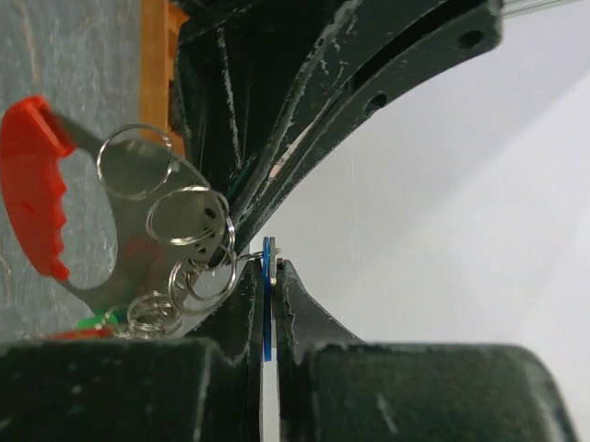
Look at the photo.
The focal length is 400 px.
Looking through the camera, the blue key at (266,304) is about 0.105 metres away.
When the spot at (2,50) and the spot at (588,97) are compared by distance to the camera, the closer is the spot at (2,50).
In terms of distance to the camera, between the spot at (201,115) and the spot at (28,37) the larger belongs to the spot at (28,37).
